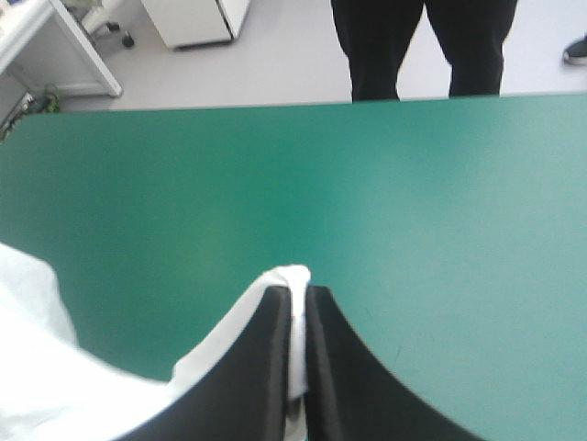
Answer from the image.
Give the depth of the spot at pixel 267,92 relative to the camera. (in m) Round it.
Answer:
Around 2.2 metres.
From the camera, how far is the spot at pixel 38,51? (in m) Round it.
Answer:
Maybe 2.4 metres.
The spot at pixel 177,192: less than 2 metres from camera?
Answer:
yep
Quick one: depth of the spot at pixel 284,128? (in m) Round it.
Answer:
That's 0.7 metres.
